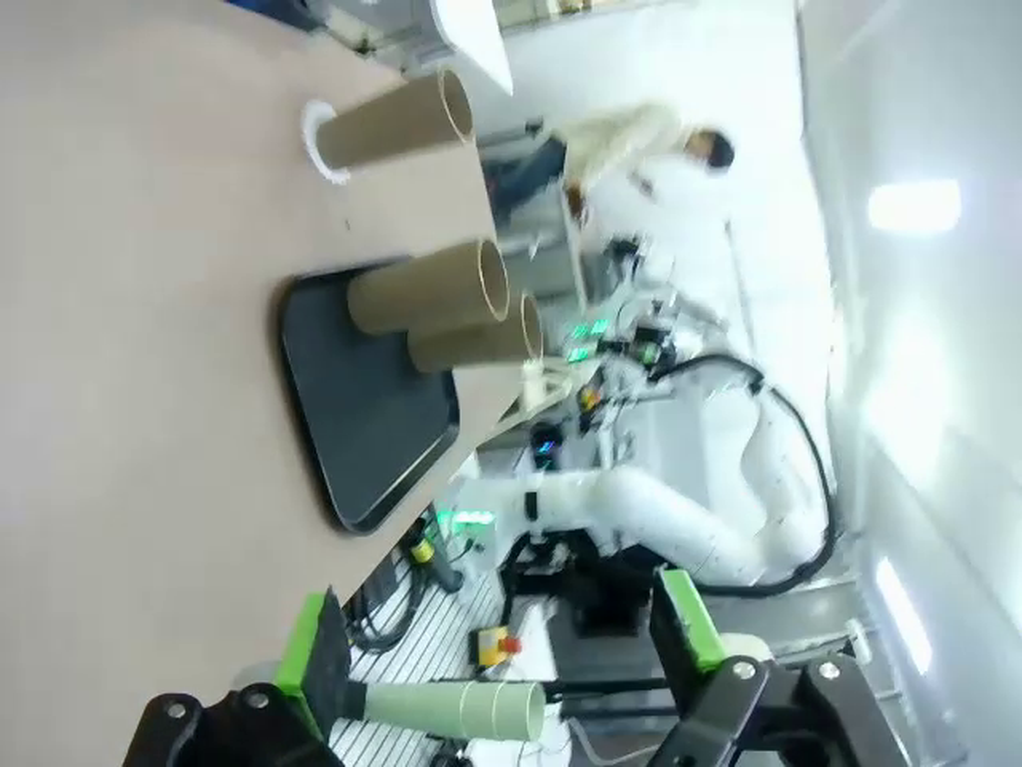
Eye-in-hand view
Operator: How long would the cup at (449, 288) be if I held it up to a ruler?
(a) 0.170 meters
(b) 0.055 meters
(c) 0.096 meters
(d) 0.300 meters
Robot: (a)
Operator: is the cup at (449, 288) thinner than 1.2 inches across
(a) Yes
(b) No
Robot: (b)
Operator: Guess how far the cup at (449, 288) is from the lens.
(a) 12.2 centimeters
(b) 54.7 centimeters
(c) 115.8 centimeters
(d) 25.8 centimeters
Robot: (b)
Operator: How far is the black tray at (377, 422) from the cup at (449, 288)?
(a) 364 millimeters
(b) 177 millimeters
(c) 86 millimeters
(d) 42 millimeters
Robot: (b)
